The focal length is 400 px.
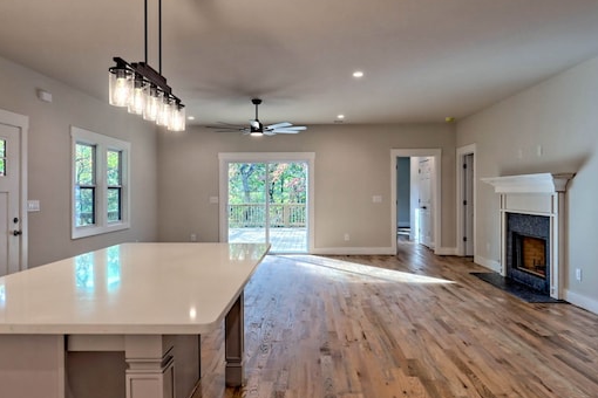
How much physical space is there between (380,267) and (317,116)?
2773 millimetres

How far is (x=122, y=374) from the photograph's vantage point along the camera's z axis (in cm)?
141

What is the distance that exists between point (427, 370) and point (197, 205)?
6.06 m

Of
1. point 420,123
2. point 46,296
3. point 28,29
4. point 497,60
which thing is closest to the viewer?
point 46,296

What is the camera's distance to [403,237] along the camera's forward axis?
35.7 feet

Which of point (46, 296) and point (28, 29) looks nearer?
point (46, 296)

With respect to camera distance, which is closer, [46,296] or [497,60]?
[46,296]

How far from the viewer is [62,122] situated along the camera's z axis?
16.0ft

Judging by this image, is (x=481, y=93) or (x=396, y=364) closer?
(x=396, y=364)

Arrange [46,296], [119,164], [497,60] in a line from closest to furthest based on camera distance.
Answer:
1. [46,296]
2. [497,60]
3. [119,164]

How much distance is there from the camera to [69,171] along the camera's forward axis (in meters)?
5.02

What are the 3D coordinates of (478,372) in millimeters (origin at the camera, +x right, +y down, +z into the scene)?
(1205, 1166, 2693)

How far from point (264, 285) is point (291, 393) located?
2.92 m

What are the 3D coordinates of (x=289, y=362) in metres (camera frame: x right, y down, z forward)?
(-0.07, 1.17, 2.86)

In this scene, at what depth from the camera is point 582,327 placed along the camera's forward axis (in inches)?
142

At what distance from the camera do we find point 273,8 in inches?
114

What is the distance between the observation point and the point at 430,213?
8473 mm

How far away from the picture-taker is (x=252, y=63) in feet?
13.5

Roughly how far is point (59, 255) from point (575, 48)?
5964 mm

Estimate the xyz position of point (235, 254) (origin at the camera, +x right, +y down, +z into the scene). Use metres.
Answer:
(-0.39, 0.34, 2.44)

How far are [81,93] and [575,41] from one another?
18.3ft

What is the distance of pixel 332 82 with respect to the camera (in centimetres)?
481

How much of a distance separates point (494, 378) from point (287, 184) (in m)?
5.81
